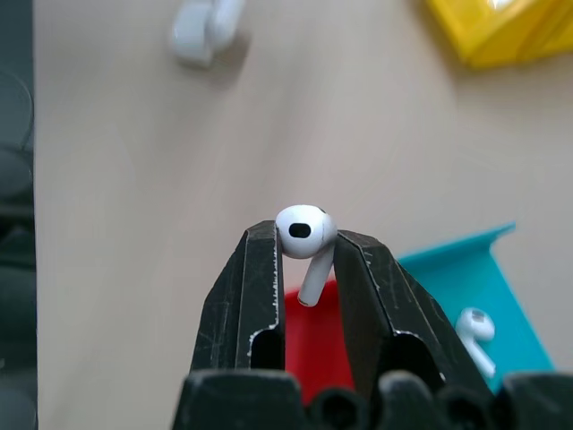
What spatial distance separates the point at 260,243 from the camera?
8.0 centimetres

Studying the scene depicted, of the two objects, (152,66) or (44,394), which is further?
(152,66)

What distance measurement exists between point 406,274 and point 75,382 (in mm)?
162

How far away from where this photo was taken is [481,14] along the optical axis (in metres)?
0.22

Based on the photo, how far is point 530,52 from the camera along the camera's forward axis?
0.23 m

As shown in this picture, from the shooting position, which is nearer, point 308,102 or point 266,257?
point 266,257

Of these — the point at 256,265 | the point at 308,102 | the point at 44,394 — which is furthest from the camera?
the point at 308,102

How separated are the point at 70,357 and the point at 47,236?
0.07 metres

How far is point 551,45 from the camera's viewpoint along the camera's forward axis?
0.22 metres

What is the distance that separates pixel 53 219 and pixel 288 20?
0.671 feet

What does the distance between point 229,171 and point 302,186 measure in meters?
0.04

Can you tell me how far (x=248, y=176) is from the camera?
0.21m

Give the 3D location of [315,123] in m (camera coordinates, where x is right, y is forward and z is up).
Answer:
(0.021, 0.223, 0.058)

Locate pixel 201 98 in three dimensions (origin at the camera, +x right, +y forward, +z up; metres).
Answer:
(-0.052, 0.229, 0.075)

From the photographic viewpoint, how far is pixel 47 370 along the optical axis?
0.16m

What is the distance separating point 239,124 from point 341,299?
6.29 inches

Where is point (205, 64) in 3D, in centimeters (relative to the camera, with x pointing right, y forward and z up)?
(-5.1, 23.4, 10.0)

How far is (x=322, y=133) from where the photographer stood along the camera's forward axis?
0.22 meters

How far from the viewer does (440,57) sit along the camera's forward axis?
0.805 feet

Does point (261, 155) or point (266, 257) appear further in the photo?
point (261, 155)

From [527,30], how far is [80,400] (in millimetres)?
307

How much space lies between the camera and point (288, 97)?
0.23 meters

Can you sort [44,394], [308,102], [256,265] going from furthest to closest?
[308,102] → [44,394] → [256,265]
